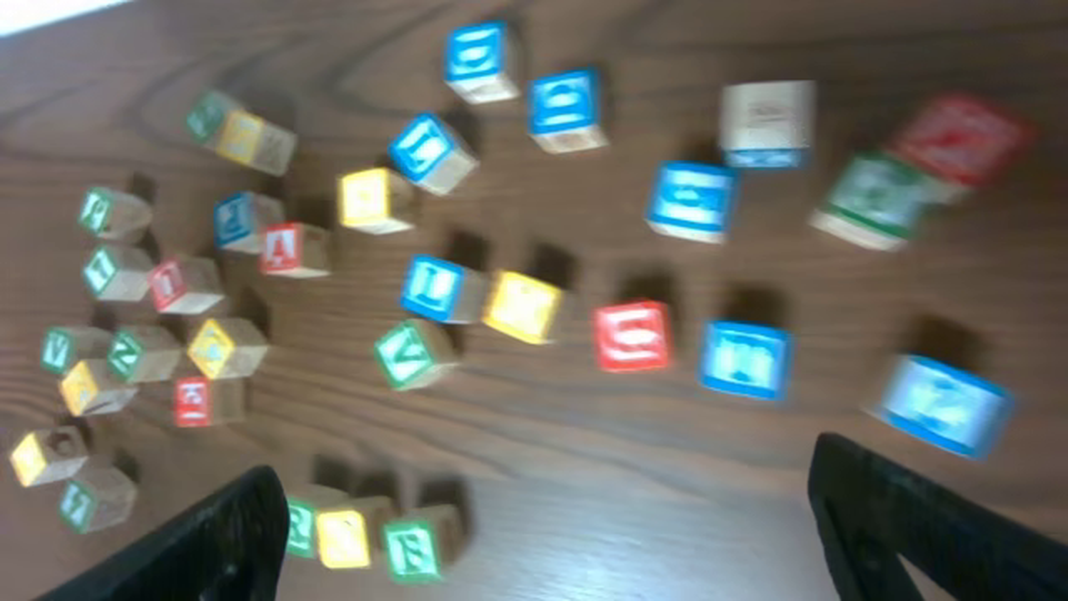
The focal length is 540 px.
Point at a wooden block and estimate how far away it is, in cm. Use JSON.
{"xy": [50, 456], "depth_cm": 39.9}
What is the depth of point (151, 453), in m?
0.40
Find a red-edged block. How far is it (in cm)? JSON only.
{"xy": [631, 334], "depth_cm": 25.3}
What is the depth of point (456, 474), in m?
0.31
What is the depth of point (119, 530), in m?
0.41
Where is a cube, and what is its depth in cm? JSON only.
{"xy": [746, 349], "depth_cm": 23.5}
